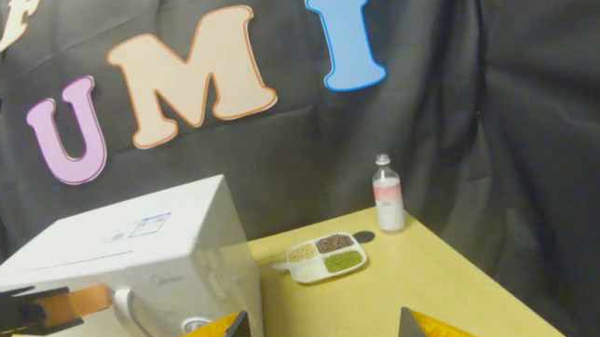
Operator: Guess how far the surface at <253, 268> is from the lens. Answer in millimeters.
Robot: Looks like 549 mm.
Operator: Can you estimate how far the surface at <253, 268> is from the surface at <401, 119>, in millimeters?
Robot: Close to 534 mm.
Operator: The surface at <491, 188> — depth, in millimeters?
Robot: 750 mm from the camera.
Operator: Distance of the surface at <211, 73> from the lens, in millimeters?
Robot: 645 mm from the camera.
Operator: What's the camera's distance to the surface at <425, 296>, in millimeters?
Robot: Roughly 412 mm from the viewpoint.
Operator: Camera-to-surface at <250, 151> range, in millimeters?
Robot: It's 714 mm away.
